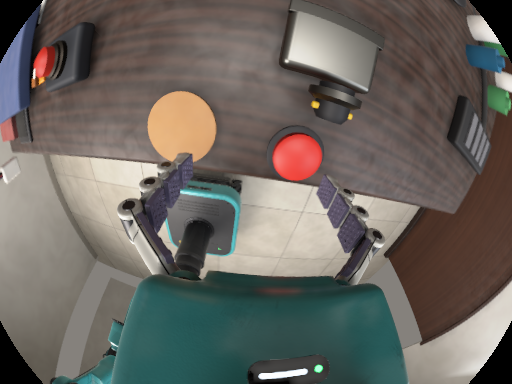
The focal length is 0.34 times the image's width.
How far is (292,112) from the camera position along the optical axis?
17.5cm

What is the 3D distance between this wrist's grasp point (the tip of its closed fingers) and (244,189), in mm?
985

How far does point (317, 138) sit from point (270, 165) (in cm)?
6.6

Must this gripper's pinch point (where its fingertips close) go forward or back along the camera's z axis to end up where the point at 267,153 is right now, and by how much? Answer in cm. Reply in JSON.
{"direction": "forward", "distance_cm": 5.0}

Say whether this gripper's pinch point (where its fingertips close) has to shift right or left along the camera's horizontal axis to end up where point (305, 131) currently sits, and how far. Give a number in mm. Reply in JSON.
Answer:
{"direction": "right", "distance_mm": 54}

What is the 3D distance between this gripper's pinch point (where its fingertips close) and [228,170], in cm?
7.9

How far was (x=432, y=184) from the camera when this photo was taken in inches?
8.90

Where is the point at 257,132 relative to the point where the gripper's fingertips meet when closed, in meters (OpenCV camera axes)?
(-0.001, -0.052, 0.040)

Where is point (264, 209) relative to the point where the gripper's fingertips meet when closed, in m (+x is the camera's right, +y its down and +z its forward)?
(0.058, 0.141, 1.079)

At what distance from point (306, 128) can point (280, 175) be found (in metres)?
0.067

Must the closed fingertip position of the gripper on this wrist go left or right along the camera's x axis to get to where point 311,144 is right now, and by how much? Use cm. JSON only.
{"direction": "right", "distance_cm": 5.8}

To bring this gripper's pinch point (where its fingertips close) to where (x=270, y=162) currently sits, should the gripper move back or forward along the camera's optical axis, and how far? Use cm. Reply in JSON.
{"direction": "forward", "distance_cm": 5.6}

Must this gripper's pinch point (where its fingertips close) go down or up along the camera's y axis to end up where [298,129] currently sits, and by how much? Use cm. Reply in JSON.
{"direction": "up", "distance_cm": 5.4}

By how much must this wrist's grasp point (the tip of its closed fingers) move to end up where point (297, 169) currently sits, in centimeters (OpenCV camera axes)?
(4.6, -1.0, 4.5)

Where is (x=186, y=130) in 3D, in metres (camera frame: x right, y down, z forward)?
(-0.080, -0.071, 0.179)

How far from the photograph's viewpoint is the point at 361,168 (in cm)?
21.3

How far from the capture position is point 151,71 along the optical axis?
0.457 feet

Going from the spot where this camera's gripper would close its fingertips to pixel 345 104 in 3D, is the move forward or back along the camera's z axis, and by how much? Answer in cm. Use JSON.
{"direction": "back", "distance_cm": 4.2}

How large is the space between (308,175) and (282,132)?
0.195 ft

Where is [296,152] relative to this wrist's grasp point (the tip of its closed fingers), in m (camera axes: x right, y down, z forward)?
(0.042, -0.028, 0.034)
